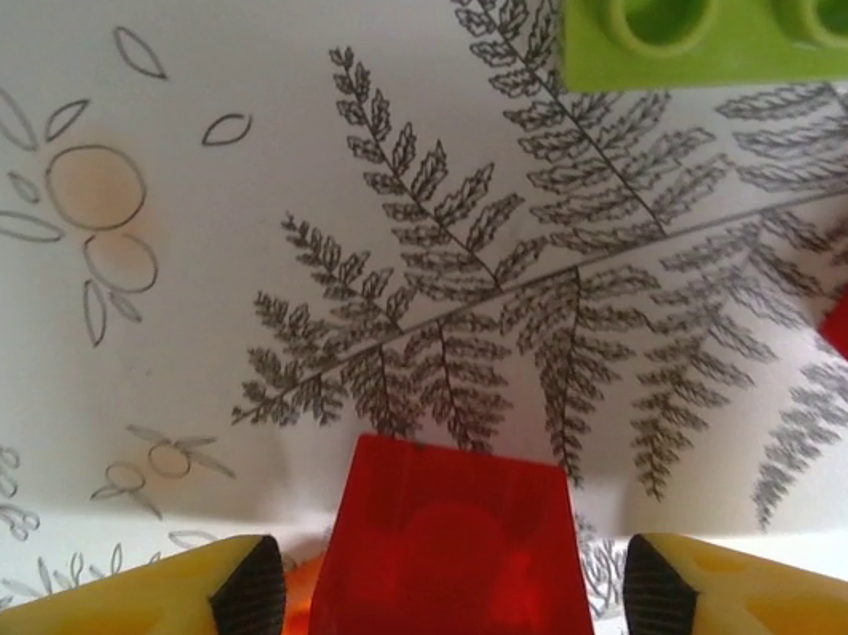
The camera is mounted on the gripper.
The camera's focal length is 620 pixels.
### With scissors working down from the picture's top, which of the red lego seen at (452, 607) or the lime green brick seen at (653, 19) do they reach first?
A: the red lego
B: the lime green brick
B

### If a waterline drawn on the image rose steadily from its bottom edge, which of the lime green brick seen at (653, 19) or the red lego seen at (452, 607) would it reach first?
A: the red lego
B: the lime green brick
A

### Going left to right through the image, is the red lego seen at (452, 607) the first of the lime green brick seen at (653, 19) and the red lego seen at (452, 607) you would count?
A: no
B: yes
B

